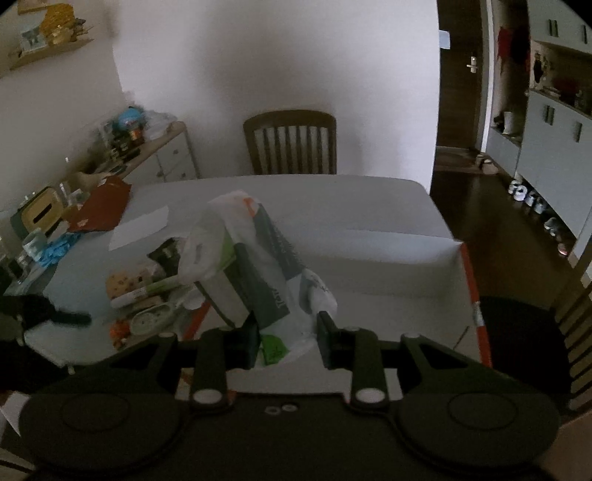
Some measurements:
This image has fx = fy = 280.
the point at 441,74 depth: 79.6 inches.
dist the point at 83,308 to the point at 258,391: 15.7 inches.
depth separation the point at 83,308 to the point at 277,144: 34.3 inches.
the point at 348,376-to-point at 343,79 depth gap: 29.6 inches.
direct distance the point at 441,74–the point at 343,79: 74.7 inches.
